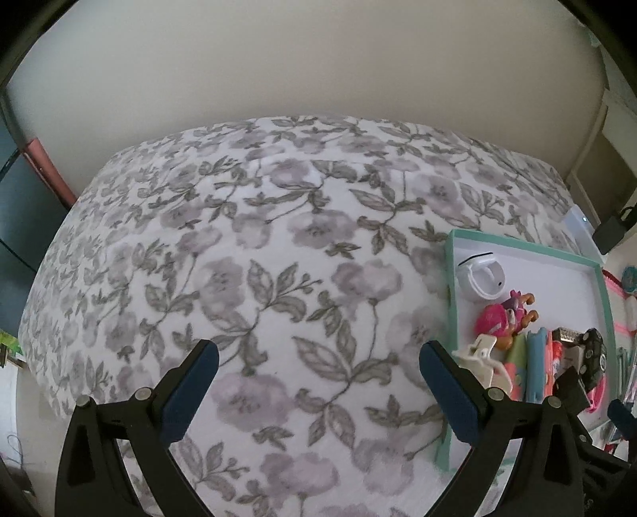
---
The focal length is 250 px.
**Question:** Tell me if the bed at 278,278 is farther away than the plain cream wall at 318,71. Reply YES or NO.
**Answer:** NO

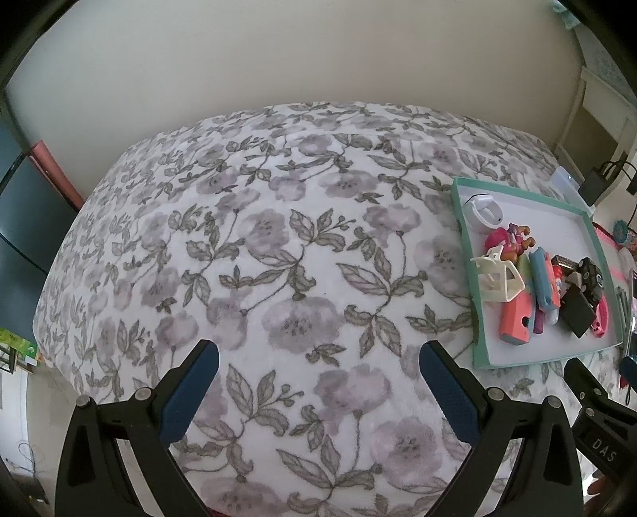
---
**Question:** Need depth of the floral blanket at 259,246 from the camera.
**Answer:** ~28.4 centimetres

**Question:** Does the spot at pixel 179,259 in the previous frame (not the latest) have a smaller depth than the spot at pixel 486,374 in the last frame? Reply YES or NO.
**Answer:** NO

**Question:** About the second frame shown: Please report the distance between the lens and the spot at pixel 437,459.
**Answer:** ~15.3 centimetres

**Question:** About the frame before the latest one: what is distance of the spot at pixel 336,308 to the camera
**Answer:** ~22.8 centimetres

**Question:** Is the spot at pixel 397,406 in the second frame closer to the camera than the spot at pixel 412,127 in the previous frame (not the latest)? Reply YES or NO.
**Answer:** YES

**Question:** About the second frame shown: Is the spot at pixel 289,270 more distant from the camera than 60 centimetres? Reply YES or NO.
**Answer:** NO

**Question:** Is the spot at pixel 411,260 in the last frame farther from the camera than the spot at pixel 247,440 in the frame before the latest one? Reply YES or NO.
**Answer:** YES

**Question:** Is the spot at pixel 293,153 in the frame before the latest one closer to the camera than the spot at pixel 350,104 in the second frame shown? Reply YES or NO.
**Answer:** YES

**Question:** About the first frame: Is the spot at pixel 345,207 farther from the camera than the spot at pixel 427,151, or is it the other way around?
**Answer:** the spot at pixel 427,151

